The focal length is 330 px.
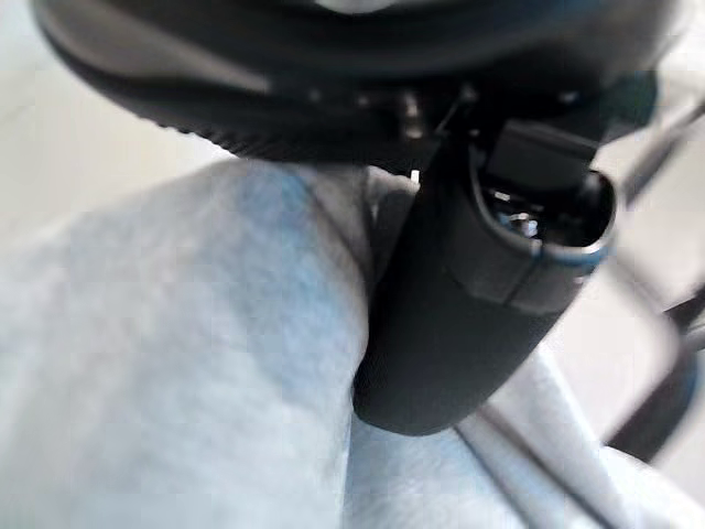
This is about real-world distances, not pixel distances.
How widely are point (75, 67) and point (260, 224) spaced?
0.032 m

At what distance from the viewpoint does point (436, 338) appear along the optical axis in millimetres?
66

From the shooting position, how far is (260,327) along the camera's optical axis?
61 millimetres

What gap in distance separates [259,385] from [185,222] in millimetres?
33

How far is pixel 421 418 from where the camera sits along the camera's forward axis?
84 mm

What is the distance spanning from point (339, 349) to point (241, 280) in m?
0.022

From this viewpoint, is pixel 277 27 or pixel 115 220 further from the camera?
pixel 115 220

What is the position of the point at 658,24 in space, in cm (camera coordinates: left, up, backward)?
(-3.7, 3.2, -4.2)

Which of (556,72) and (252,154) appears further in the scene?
(252,154)

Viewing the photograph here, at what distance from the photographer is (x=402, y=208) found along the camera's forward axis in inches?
2.99

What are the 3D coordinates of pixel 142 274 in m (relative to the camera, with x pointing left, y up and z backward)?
(0.042, 0.000, -0.062)

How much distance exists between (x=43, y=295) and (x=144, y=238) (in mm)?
22

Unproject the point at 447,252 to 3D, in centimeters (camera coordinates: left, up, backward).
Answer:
(-1.3, 0.4, -5.4)

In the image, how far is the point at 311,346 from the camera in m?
0.062

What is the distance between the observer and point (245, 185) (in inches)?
2.44

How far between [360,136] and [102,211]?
0.055 m

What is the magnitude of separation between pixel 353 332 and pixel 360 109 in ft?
0.129

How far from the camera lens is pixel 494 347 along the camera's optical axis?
62 millimetres

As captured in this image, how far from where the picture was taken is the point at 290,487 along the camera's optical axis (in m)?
0.053

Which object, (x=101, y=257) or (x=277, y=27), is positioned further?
(x=101, y=257)

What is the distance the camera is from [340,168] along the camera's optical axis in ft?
0.227
